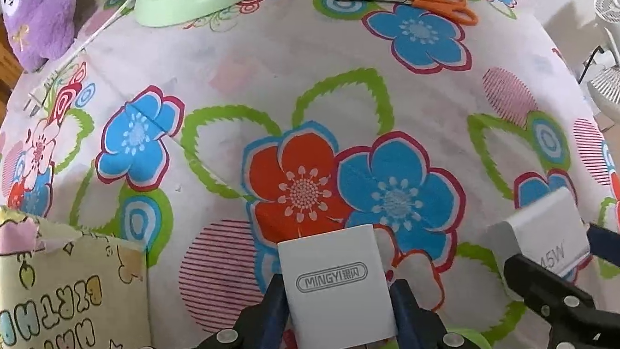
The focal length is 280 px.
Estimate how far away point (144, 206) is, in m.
0.141
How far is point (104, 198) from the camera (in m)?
0.140
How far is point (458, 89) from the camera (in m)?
0.169
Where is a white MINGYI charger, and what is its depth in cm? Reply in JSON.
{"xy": [338, 297], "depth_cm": 10.3}
